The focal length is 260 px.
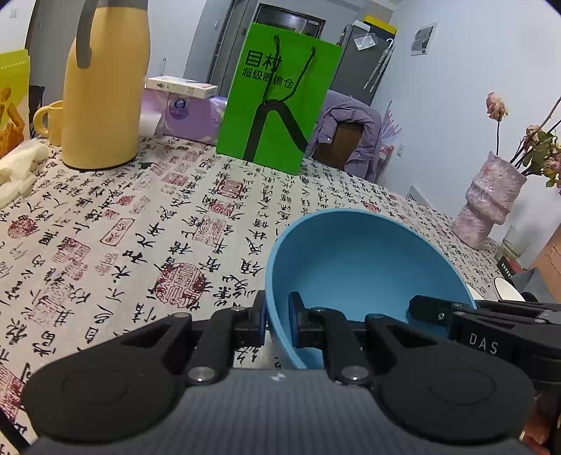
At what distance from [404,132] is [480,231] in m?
1.563

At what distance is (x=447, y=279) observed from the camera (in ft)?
0.558

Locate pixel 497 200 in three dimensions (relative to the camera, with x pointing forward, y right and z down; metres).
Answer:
(0.472, 0.532, -0.081)

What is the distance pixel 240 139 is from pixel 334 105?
0.782 metres

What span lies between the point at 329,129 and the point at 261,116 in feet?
2.419

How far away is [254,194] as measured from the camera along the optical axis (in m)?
0.407

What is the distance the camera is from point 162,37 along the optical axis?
6.365ft

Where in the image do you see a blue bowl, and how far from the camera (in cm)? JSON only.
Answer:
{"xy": [354, 266], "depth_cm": 20.2}

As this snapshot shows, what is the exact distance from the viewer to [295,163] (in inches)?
20.08

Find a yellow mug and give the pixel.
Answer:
[49, 121]

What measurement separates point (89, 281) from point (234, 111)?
1.311 feet

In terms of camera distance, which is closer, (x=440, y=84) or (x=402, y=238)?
(x=402, y=238)

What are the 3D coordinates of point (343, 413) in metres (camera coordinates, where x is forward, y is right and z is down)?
(0.044, 0.013, 0.037)

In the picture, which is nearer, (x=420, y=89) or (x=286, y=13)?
(x=420, y=89)

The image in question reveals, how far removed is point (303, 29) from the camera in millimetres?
3585

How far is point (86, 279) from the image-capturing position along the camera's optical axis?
0.188 meters

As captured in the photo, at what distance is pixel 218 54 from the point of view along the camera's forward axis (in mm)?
3023

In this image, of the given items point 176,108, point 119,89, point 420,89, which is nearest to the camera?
point 119,89

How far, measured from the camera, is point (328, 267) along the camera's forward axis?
196 mm
